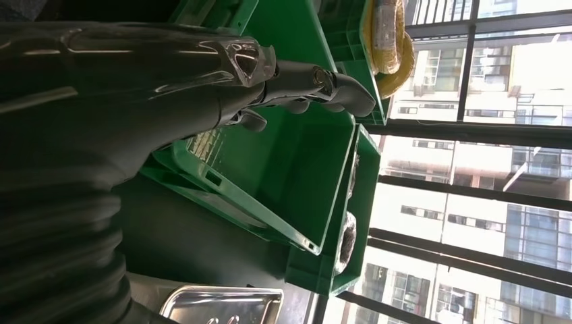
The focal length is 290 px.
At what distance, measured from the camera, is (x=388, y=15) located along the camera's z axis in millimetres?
540
